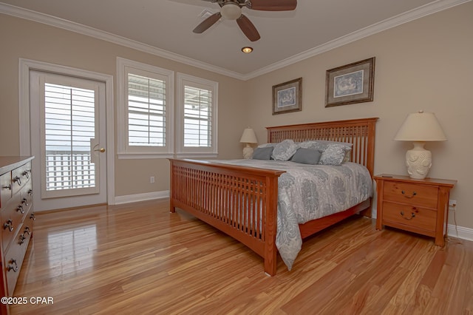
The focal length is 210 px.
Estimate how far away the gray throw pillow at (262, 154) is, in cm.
364.5
